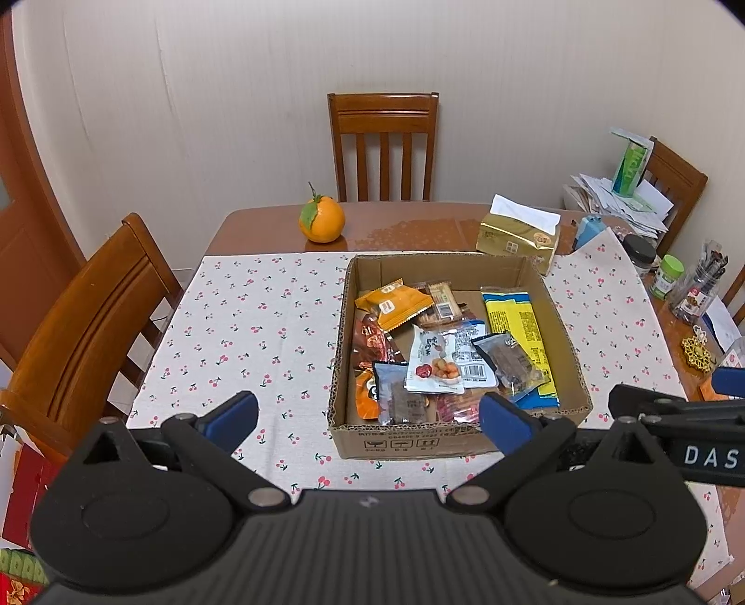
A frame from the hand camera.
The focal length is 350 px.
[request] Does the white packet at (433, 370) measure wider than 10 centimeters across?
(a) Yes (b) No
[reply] b
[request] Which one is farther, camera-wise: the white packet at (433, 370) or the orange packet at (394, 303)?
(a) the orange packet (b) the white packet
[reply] a
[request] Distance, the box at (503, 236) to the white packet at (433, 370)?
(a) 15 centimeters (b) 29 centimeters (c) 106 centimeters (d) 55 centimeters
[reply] b
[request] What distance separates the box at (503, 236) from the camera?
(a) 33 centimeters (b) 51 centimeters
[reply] b
